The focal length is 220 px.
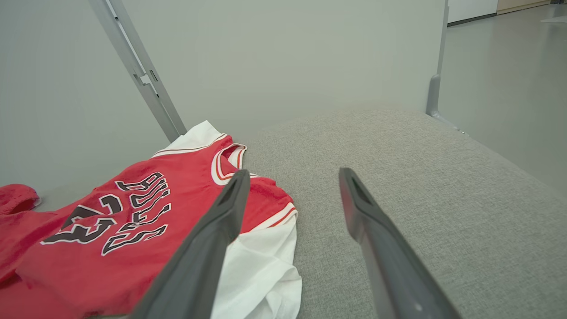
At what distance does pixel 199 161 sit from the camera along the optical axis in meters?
0.388

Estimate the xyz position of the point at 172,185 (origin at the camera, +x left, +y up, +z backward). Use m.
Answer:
(0.163, -0.038, -0.332)

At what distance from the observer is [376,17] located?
0.705m

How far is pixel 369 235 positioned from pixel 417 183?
0.226 meters

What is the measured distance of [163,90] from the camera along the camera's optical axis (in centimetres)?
71.4

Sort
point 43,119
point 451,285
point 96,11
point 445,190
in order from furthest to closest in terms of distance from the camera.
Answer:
1. point 43,119
2. point 96,11
3. point 445,190
4. point 451,285

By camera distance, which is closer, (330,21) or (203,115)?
(330,21)

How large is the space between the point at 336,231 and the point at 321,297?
2.55 inches

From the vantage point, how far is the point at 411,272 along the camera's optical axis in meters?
0.063

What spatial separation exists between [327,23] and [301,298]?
75.3 cm

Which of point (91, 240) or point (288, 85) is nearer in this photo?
point (91, 240)

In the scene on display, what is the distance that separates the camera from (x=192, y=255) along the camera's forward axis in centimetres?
6.6

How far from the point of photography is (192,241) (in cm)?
7.1

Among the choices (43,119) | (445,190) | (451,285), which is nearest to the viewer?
(451,285)

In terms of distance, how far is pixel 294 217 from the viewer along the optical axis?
235mm

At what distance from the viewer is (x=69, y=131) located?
727 mm

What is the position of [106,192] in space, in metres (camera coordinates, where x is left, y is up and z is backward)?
(0.262, -0.049, -0.329)

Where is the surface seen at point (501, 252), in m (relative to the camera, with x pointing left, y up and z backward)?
(-0.190, -0.082, -0.186)

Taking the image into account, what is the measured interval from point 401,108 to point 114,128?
0.863 m

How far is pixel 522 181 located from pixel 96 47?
0.961m

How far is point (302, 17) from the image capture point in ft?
2.205

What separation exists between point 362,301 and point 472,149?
0.258 meters

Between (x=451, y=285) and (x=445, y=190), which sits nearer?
(x=451, y=285)
